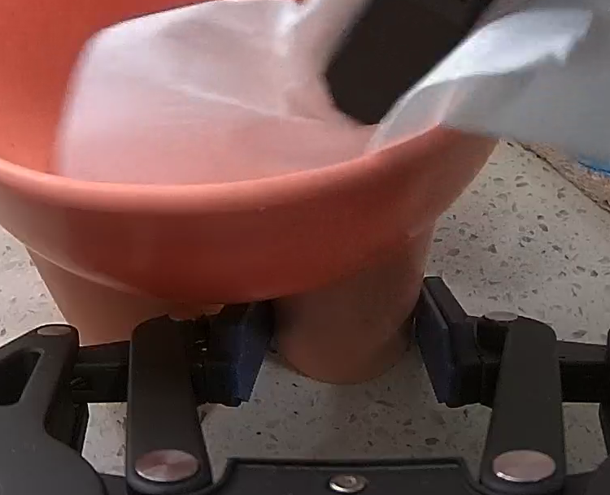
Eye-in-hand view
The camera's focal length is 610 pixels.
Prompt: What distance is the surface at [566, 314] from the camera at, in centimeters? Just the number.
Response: 17.1

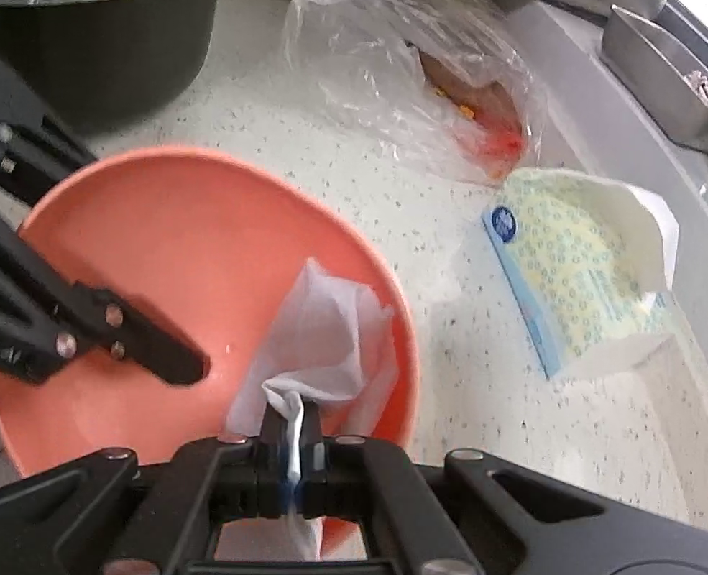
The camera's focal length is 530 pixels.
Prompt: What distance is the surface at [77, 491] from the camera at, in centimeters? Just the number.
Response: 6.9

